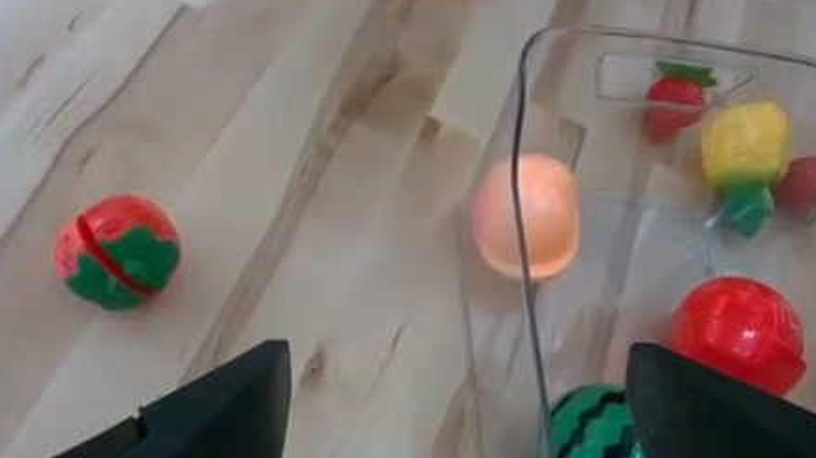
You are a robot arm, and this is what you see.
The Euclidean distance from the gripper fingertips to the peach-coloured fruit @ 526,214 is 0.171 meters.
